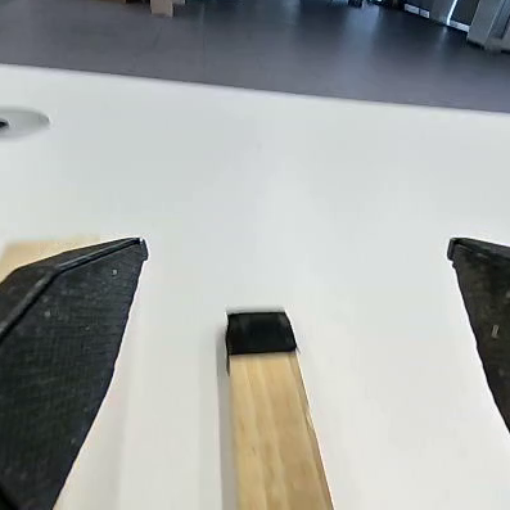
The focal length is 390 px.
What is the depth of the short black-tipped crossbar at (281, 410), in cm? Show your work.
Actual size ≈ 2.6 cm
Opposite edges: (231, 414), (309, 408)
Apparent size = √((309 − 231)² + (414 − 408)²) = 78 px
Depth = focal length × actual size / apparent size = 390 × 2.6 / 78 = 13.0 cm
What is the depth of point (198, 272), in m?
0.191
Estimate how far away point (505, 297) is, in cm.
7.4
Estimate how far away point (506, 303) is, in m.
0.073
